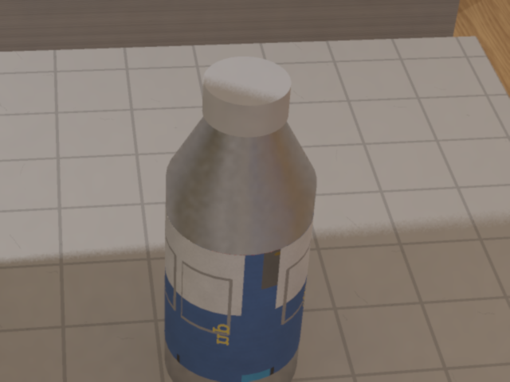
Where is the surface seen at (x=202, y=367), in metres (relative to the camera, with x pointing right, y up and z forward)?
(-0.020, -0.068, 0.455)

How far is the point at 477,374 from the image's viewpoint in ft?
1.600

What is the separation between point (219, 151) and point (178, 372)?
108mm

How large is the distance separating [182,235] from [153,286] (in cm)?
10.2

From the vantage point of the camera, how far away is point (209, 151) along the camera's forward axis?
0.406 metres

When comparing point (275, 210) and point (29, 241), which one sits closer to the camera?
point (275, 210)

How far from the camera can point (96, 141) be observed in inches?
23.53

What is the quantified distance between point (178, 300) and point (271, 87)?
0.095 metres

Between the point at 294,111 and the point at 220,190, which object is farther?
the point at 294,111

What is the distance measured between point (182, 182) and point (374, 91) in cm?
25.4

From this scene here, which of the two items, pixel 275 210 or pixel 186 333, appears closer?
pixel 275 210

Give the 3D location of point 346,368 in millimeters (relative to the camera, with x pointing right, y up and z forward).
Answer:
(38, -73, 487)

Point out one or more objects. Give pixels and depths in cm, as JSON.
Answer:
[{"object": "bottle", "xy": [237, 231], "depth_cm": 40.9}]

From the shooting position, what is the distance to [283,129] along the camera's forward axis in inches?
16.11

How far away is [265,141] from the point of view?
403mm

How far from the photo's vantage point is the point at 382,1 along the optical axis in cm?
75.0

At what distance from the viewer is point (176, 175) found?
16.45 inches

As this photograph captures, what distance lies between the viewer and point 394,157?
0.601 meters
